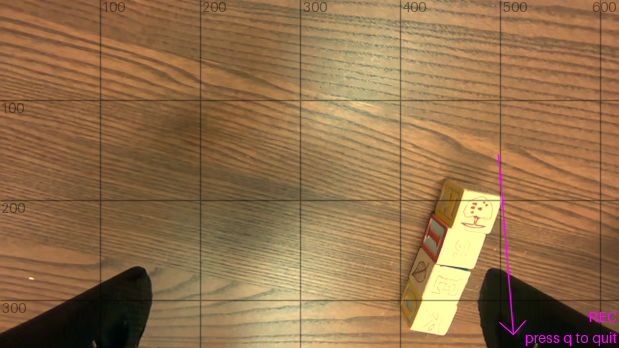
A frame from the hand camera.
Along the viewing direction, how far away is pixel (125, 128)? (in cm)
22.0 cm
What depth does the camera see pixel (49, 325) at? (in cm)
6.1 cm
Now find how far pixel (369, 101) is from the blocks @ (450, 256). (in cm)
12.9 cm
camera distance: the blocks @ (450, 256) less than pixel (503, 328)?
no
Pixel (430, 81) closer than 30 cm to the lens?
yes
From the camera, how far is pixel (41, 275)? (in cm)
24.3 cm
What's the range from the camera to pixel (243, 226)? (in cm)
24.6 cm
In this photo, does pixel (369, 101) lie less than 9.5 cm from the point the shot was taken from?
no
